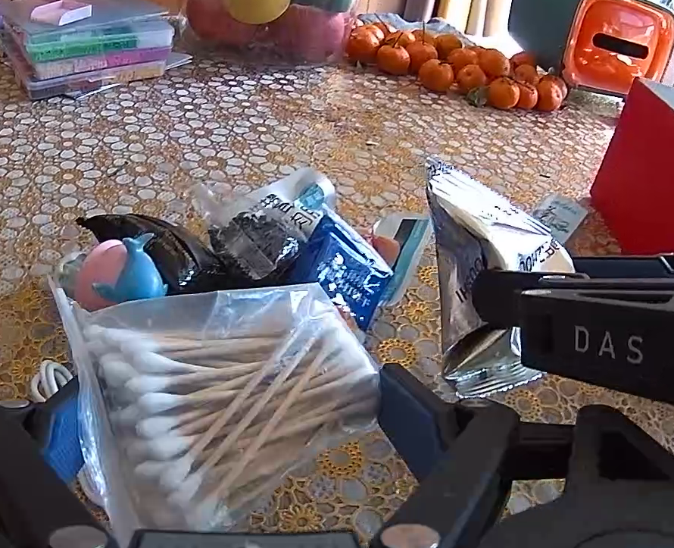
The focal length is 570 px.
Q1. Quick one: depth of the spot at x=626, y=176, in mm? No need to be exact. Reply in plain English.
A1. I'd estimate 383 mm.

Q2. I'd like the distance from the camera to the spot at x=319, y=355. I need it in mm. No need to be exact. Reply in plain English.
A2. 143 mm from the camera.

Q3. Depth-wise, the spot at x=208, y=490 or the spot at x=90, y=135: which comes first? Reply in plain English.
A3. The spot at x=208, y=490.

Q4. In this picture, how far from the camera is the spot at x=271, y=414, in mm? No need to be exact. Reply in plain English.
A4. Roughly 131 mm.

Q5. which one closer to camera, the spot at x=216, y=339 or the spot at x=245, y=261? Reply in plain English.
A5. That's the spot at x=216, y=339.

